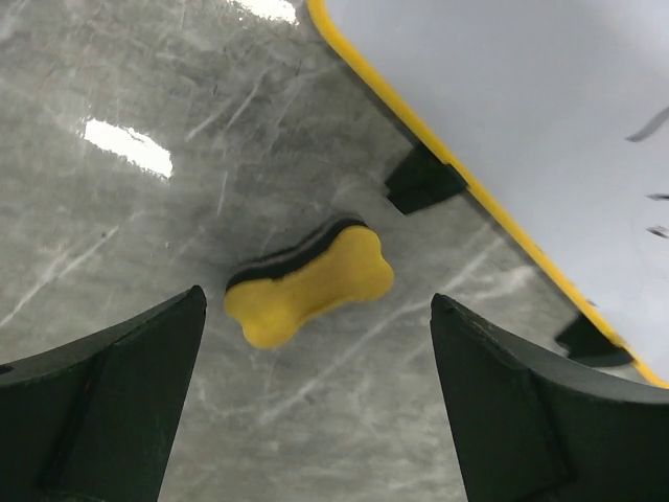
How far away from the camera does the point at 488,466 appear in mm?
101

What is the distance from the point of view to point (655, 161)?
13.4 cm

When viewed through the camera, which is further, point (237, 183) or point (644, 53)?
point (237, 183)

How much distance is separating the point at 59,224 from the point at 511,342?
0.17 metres

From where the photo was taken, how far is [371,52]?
13.6cm

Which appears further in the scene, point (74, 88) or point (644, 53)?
point (74, 88)

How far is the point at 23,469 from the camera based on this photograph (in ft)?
0.21

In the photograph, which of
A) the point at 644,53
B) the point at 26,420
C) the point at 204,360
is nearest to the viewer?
the point at 26,420

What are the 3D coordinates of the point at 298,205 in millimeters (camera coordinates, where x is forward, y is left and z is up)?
(182, 15, 21)

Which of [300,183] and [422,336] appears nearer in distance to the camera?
[300,183]

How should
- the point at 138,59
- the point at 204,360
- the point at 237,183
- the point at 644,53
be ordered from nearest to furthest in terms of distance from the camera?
the point at 644,53 < the point at 138,59 < the point at 237,183 < the point at 204,360

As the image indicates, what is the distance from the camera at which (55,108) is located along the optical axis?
0.492ft

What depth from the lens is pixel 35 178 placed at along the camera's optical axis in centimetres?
15.9

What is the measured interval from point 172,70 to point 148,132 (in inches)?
1.00

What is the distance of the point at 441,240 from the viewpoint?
0.20m

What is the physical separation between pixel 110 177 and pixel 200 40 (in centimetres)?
6.4

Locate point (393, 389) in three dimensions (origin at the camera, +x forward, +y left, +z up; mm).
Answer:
(240, -36, -80)

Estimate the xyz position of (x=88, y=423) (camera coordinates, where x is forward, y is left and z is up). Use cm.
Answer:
(8.0, 4.8, -3.3)

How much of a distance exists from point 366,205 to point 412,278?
0.157ft

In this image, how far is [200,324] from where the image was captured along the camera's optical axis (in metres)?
0.15

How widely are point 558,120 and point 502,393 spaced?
0.09 metres

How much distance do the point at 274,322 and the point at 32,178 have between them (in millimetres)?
113

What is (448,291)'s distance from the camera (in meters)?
0.21
